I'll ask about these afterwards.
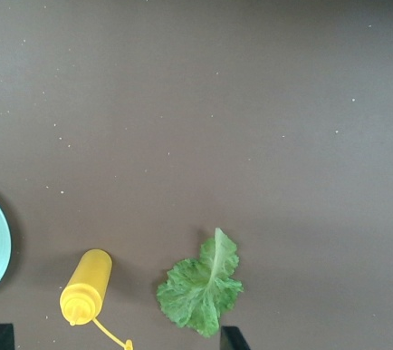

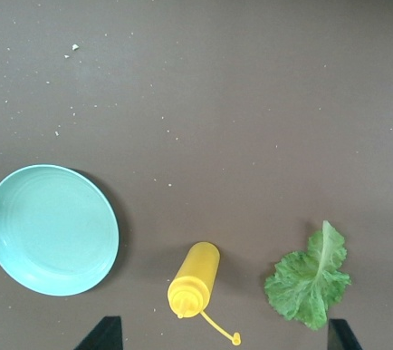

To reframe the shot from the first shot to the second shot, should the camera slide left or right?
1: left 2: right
1
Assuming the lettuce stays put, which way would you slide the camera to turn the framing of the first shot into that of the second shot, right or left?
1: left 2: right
1
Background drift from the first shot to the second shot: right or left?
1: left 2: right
2
